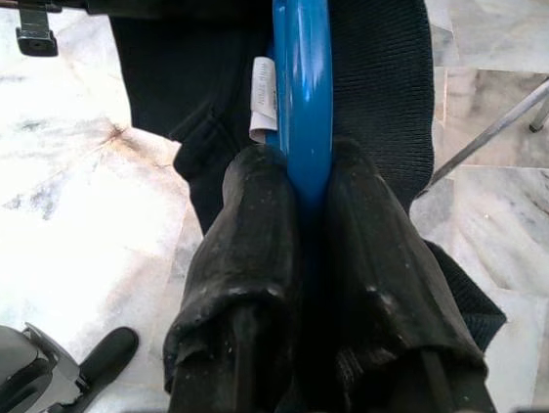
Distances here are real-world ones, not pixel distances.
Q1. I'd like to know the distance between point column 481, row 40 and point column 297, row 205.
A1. 1258 millimeters

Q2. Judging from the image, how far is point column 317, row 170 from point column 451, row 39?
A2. 1220 millimeters

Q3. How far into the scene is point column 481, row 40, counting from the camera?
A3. 1091 millimeters

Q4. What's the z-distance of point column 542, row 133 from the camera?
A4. 984 millimeters

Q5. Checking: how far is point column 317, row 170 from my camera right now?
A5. 75 millimeters

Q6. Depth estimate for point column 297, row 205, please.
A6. 76 millimeters

